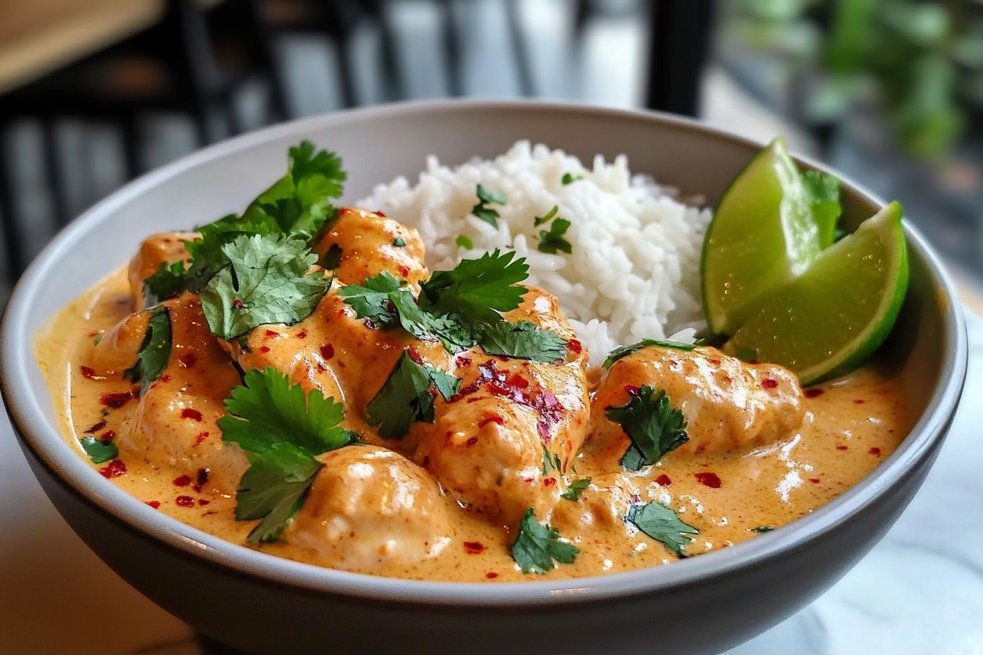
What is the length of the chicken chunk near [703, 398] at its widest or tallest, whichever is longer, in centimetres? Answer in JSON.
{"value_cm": 4.4}
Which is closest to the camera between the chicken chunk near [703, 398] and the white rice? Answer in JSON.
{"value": "chicken chunk"}
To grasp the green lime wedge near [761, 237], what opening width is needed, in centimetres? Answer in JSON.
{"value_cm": 2.7}
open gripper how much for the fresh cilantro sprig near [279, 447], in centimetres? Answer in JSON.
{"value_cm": 3.2}
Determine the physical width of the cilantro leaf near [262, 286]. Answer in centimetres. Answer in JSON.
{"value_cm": 2.7}
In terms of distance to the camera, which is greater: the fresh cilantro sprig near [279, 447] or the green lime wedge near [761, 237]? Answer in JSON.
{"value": "green lime wedge"}
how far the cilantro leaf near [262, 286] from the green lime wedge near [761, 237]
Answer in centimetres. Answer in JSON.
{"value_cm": 12.8}
